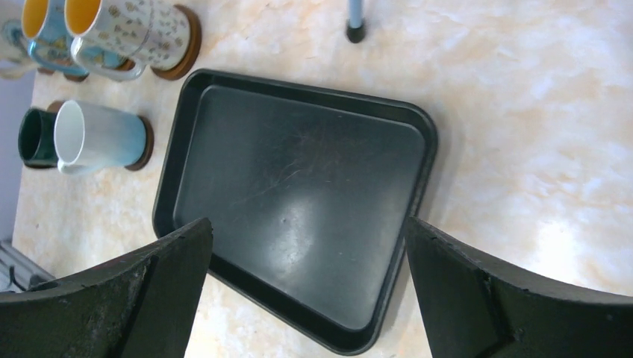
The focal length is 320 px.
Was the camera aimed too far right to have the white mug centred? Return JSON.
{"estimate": "yes"}
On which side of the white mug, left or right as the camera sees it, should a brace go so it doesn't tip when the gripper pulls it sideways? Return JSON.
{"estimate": "right"}
